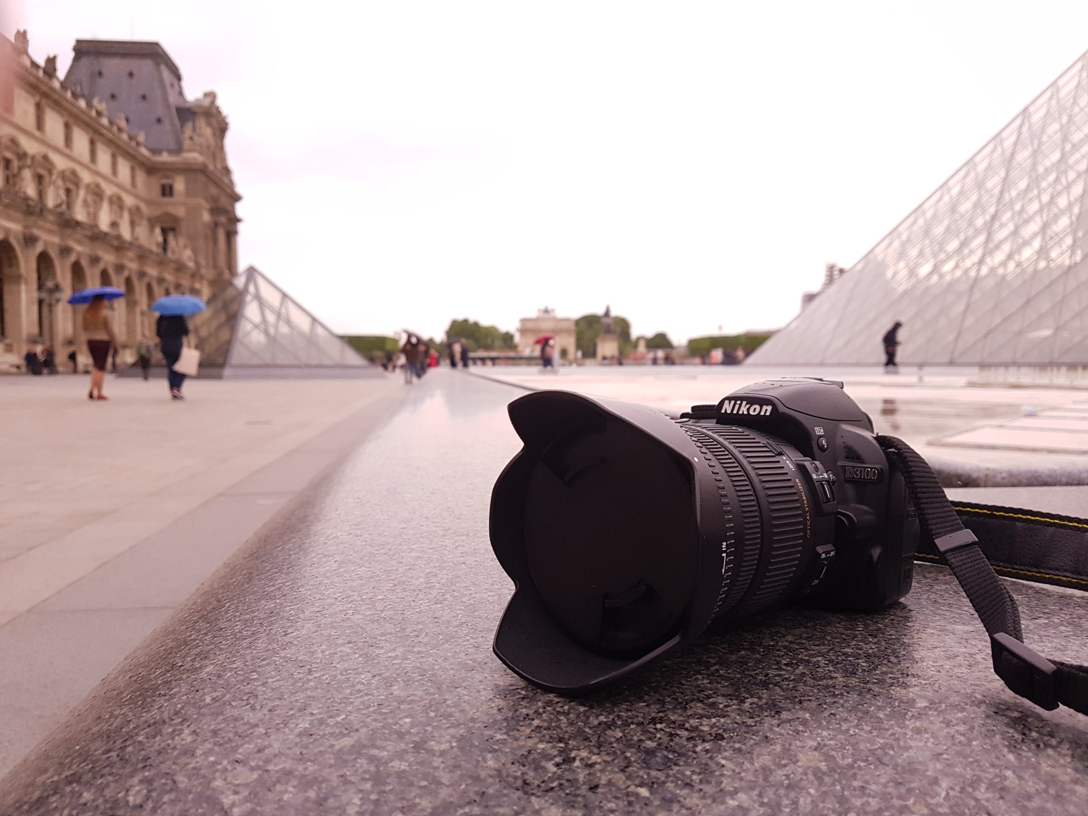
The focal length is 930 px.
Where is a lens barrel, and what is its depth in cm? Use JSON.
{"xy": [756, 515], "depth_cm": 34.9}
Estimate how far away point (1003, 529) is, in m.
0.496
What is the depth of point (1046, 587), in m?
0.495
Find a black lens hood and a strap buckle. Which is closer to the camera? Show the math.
Black lens hood: pixel (507, 541), depth ≈ 36.8 cm
Strap buckle: pixel (1024, 670), depth ≈ 32.9 cm
Compare the depths: 32.9 < 36.8
Closer: strap buckle
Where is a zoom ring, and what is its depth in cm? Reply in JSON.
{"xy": [746, 514], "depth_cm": 34.4}
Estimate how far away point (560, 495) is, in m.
0.359
